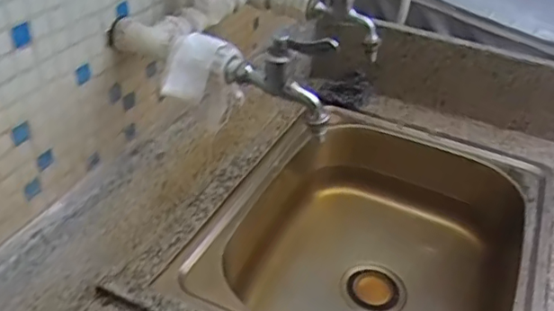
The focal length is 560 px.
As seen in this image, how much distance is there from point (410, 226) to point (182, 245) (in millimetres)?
486

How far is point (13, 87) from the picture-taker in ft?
1.585

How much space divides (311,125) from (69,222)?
0.274 meters

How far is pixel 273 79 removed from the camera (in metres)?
0.518

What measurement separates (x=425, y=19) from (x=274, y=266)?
55.5 cm

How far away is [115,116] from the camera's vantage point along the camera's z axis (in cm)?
63.3

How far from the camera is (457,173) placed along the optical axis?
3.387 ft

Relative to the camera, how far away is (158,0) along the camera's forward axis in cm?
63.3

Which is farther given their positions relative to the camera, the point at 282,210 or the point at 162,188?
the point at 282,210

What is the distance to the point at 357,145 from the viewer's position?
1041 mm

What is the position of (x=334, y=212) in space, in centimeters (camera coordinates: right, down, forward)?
(11.1, 11.1, 109.8)

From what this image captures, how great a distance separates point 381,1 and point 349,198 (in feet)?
1.293

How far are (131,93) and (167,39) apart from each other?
0.114m

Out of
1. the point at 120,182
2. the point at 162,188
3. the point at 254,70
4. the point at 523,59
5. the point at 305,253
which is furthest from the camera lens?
the point at 305,253

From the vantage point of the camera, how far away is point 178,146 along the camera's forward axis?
0.760 m

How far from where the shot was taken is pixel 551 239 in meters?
0.834

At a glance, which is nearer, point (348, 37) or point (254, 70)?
point (254, 70)

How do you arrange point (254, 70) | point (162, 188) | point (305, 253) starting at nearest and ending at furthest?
point (254, 70)
point (162, 188)
point (305, 253)

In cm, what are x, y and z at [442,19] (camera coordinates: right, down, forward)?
(30.3, -25.0, 103.5)

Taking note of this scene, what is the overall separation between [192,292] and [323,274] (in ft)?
1.552

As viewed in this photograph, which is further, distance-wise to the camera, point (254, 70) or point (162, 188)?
point (162, 188)

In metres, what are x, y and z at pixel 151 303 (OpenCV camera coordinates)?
(-0.148, 0.175, 0.666)

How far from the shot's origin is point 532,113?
1.022 meters
